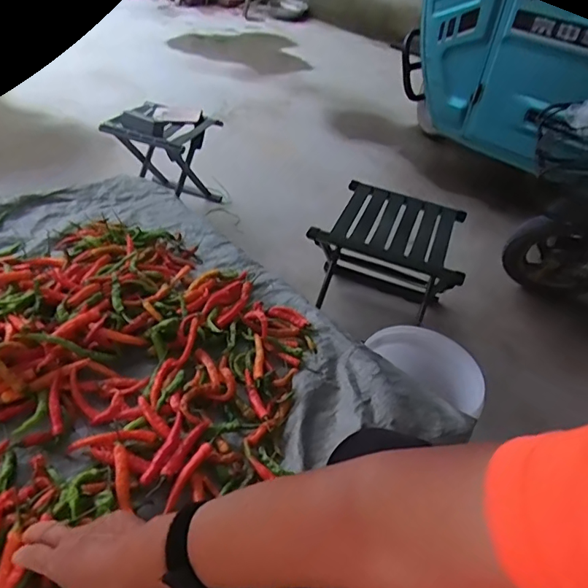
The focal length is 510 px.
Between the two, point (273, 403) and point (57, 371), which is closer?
point (57, 371)

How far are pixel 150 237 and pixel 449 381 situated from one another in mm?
701

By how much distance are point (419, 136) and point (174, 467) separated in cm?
219.6

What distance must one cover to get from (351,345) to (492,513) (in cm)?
67.7

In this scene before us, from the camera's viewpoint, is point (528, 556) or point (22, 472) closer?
point (528, 556)

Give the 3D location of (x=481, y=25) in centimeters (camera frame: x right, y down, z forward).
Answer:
(58.3, -83.2, 157.0)

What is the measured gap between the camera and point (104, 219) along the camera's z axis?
105.8 centimetres

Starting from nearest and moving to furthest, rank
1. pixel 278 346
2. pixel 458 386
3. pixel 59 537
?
pixel 59 537
pixel 278 346
pixel 458 386

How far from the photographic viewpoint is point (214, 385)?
2.466ft

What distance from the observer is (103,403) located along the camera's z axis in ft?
2.317

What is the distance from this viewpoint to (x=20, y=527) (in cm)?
51.8

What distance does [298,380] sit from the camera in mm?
814

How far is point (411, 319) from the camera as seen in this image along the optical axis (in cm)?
156.8

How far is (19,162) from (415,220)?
1754mm

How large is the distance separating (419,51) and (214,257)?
4.562 ft

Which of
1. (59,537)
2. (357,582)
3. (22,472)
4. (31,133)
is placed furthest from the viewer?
(31,133)

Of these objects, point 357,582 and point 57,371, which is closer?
point 357,582

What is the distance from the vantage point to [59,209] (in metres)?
1.090

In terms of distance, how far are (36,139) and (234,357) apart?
70.74 inches

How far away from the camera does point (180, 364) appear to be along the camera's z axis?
774 millimetres

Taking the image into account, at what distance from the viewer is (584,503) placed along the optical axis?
0.210 meters

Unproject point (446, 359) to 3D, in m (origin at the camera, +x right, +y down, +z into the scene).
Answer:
(0.330, 0.141, 1.091)

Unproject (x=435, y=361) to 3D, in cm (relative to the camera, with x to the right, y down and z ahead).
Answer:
(30.9, 14.8, 110.8)
